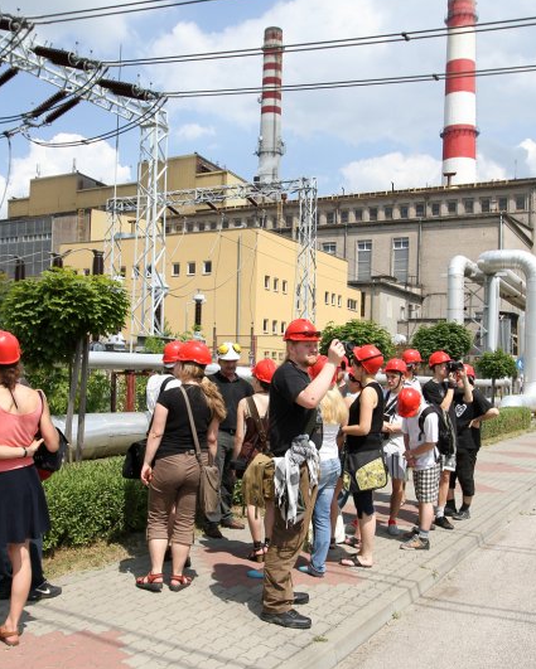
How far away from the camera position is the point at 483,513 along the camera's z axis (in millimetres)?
9156

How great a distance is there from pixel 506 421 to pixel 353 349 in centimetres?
1595

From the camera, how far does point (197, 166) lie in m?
62.5

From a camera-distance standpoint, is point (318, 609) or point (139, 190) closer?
point (318, 609)

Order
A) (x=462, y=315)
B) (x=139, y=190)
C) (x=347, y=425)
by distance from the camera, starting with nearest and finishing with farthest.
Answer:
1. (x=347, y=425)
2. (x=139, y=190)
3. (x=462, y=315)

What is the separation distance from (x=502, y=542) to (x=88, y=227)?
5273cm

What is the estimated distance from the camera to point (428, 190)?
65126mm

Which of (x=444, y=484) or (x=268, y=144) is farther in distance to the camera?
(x=268, y=144)

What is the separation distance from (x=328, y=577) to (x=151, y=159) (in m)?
18.7

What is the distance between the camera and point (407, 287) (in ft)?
201

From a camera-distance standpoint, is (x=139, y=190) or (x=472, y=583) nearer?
(x=472, y=583)

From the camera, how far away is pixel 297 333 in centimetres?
481

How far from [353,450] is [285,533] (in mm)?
1638

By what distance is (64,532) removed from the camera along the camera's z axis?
5.96m

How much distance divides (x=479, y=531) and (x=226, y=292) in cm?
3844

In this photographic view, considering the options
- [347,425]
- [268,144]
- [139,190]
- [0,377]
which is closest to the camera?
[0,377]

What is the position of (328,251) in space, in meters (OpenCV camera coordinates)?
(5.82, -8.02, 68.22)

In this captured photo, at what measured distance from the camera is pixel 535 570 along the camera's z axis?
6895 millimetres

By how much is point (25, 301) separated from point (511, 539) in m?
6.01

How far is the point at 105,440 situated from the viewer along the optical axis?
9.25 metres

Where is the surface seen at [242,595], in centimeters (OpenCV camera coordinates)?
(-19, 197, 536)

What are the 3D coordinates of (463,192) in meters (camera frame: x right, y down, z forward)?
(17.64, -12.87, 64.11)

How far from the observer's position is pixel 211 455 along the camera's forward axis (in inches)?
221
